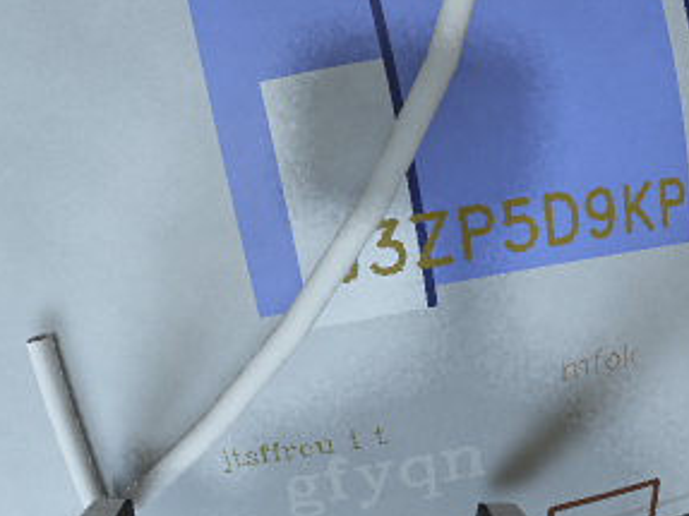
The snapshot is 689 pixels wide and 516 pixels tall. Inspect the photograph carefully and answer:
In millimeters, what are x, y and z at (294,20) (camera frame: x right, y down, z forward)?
(-9, -45, 98)

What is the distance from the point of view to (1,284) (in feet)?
0.345

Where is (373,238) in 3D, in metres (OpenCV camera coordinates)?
(0.006, -0.004, 0.106)

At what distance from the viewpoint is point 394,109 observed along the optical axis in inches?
4.01

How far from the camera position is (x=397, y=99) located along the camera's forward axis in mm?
102

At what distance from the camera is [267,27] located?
0.322ft

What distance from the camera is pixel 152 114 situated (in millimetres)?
100

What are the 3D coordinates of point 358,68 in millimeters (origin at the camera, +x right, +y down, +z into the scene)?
(3, -36, 100)

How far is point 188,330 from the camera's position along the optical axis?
0.109m

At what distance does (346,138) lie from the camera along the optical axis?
0.337 feet

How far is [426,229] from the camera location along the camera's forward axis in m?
0.106

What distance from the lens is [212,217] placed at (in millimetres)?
105
